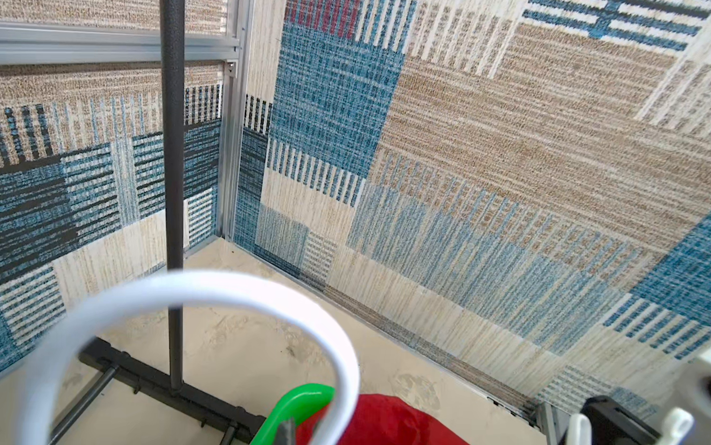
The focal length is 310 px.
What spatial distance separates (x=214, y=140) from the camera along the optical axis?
2.071 ft

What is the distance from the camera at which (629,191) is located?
46.5 centimetres

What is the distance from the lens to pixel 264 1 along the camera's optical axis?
1.718 feet

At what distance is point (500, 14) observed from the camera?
1.417 feet

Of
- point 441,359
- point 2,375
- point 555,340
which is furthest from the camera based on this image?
point 441,359

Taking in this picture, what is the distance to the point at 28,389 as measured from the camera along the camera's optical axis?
0.176 ft

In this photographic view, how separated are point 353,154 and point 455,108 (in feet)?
0.569

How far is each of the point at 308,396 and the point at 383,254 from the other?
0.976 ft

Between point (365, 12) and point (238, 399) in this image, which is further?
point (365, 12)

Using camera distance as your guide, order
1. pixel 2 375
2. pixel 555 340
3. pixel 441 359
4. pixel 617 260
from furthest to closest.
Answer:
pixel 441 359, pixel 555 340, pixel 617 260, pixel 2 375

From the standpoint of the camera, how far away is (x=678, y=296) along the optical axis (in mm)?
494

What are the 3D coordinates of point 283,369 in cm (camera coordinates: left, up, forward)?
(11.3, -21.1, 46.4)

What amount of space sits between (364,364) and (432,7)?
19.91 inches

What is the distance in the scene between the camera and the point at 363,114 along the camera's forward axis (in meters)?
0.538

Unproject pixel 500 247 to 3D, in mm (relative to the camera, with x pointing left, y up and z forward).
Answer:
(-223, -38, 543)

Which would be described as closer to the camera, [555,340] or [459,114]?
[459,114]

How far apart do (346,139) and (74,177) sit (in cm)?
42.3

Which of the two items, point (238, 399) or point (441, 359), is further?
point (441, 359)

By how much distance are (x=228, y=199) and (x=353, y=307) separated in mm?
370

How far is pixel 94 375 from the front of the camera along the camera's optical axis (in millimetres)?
360

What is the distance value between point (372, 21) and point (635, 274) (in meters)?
0.499

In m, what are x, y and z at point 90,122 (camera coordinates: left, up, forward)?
(0.365, 0.129, 0.383)

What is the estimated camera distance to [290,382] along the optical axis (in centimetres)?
45.3
